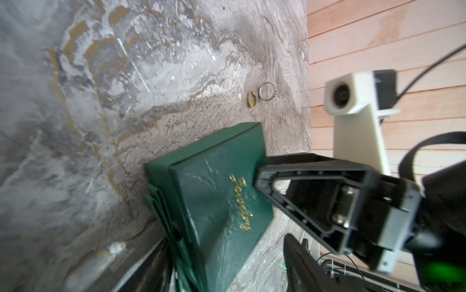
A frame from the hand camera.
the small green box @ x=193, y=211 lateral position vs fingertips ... 18 millimetres left
